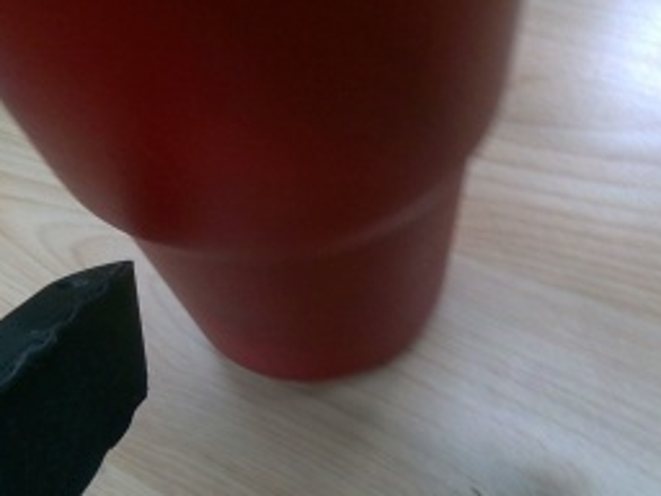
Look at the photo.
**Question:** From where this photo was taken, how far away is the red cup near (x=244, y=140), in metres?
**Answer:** 0.067 metres, roughly.

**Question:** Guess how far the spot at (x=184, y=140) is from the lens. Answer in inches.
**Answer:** Roughly 2.6 inches from the viewpoint.

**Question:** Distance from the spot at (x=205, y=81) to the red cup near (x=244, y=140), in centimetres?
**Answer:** My estimate is 0.9 centimetres.

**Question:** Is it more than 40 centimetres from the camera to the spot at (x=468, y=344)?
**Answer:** no

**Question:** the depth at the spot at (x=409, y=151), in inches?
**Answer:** Close to 2.9 inches.

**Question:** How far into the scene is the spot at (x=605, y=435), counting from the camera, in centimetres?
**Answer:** 12.8 centimetres.

